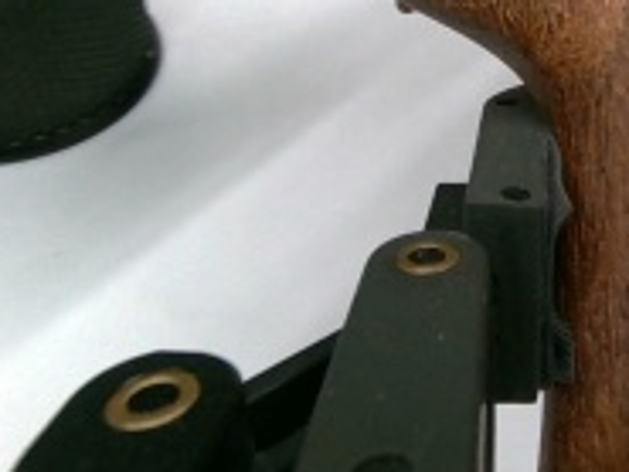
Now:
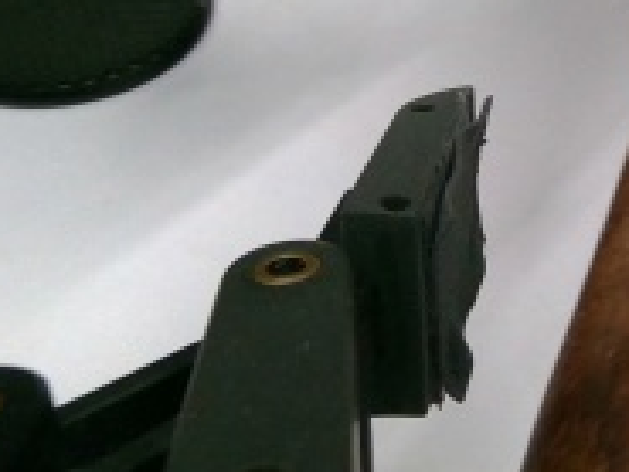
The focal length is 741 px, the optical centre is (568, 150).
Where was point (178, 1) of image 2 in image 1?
[125, 53]
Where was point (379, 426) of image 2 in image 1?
hidden
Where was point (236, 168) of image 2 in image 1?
[184, 213]
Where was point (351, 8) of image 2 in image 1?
[299, 48]
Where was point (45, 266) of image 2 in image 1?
out of view
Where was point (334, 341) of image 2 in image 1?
on the gripper
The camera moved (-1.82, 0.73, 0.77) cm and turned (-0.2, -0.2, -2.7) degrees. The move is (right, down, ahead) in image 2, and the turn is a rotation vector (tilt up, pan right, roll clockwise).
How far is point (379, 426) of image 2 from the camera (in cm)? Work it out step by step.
Same point in image 1: hidden, so can't triangulate
Depth by eye ~ 16.9 cm
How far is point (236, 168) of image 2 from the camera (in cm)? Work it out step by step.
Same point in image 1: (184, 213)
Lens distortion: small
Corrected for the turn = (184, 213) rotated by (0.2, 0.2, 2.7) degrees = (185, 192)
Parallax in x = 185 - 236 = -51 px
Pixels from centre = 185 - 568 = -383 px
Depth = (focal length * move right - pixels from centre * move ahead) / parallax = (741 * (-1.82) - (-383) * 0.77) / (-51) = (-1348.62 - (-294.91)) / (-51) = -1053.71 / (-51) = 20.7 cm
